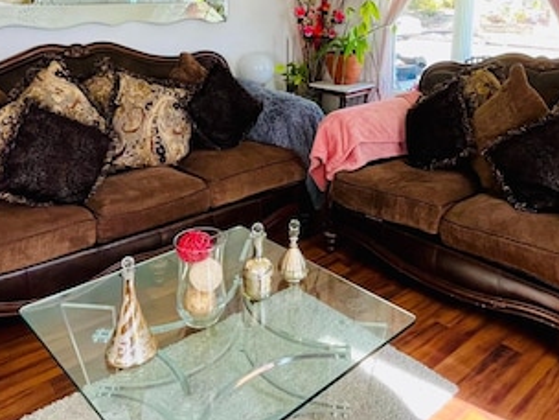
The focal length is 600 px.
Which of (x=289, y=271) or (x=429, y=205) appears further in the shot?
(x=429, y=205)

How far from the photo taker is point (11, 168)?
8.36ft

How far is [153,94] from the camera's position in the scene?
10.5ft

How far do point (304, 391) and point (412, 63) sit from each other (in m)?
2.96

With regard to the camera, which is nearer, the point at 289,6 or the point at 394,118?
the point at 394,118

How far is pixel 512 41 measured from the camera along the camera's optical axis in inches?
137

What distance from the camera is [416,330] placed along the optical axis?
2.63 meters

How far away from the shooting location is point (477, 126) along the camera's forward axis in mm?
2952

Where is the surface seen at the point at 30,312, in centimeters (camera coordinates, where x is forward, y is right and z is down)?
(196, -79, 32)

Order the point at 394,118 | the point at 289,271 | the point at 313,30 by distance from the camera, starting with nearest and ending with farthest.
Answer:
the point at 289,271 < the point at 394,118 < the point at 313,30

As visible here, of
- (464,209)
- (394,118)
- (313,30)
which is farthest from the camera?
(313,30)

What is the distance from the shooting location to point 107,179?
2.88m

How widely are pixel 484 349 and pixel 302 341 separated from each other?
0.99 metres

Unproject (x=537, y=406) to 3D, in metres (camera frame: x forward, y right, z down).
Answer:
(2.17, 0.93, 0.69)

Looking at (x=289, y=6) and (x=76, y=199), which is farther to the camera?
(x=289, y=6)

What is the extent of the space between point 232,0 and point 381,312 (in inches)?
106

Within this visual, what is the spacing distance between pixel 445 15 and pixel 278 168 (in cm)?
159

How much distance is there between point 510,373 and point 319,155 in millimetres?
1418

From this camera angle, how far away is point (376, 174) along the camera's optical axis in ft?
9.72

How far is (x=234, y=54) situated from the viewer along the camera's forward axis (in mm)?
4091

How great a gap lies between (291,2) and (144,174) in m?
2.05

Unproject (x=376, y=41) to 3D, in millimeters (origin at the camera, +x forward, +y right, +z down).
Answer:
(4080, 681, -1185)

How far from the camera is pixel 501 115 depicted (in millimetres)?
2866
